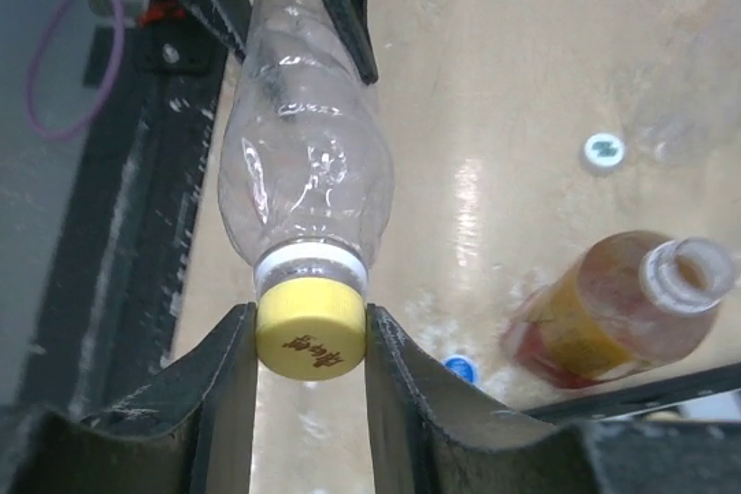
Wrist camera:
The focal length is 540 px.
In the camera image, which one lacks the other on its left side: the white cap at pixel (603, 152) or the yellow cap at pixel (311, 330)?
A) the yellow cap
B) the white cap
A
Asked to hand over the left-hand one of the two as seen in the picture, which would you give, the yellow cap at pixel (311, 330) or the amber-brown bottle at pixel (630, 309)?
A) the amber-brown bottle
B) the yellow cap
B
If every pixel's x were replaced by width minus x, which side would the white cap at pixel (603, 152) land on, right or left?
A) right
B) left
B
